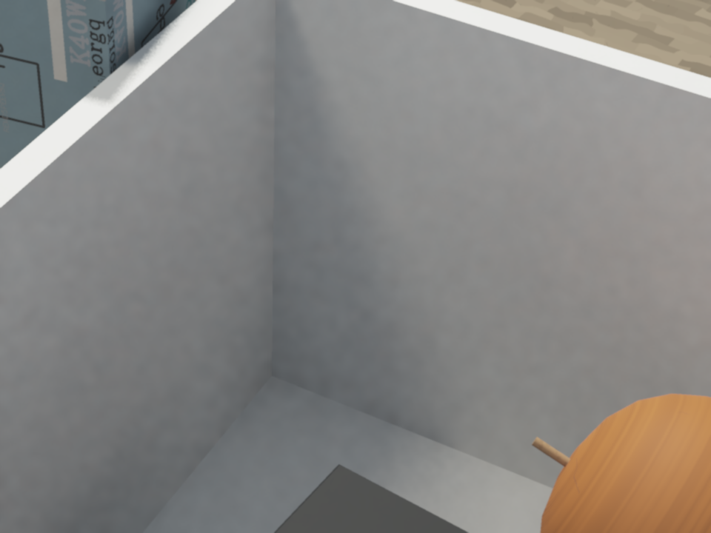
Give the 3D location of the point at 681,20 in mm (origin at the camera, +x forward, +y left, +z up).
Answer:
(2129, -410, 310)

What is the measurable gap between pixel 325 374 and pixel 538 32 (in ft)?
0.547

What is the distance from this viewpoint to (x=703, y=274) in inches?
19.05

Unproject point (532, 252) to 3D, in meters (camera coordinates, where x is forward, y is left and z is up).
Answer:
(0.510, -0.053, 0.004)

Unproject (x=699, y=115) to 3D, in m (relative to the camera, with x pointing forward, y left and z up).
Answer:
(0.454, -0.092, 0.041)

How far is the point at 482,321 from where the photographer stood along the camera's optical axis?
53.6 centimetres

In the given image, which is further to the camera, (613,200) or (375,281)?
(375,281)

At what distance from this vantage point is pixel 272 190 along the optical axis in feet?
1.791

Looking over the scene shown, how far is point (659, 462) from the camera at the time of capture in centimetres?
40.3

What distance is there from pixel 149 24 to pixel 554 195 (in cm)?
12.7

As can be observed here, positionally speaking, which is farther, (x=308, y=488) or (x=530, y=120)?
(x=308, y=488)

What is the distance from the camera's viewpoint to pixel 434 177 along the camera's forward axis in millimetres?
511

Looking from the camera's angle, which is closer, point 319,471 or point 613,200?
point 613,200

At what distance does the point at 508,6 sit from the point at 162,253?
5.575ft

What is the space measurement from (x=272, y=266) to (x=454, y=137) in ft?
0.320

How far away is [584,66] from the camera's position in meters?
0.462

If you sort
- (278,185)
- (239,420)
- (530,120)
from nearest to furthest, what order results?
(530,120) < (278,185) < (239,420)

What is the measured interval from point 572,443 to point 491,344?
0.043 metres

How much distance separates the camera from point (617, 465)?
0.408 meters

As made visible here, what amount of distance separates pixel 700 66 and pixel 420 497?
1.574m

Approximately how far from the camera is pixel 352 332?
568 millimetres

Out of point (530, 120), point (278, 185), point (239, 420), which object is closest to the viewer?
point (530, 120)

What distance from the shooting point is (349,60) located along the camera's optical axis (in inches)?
19.70
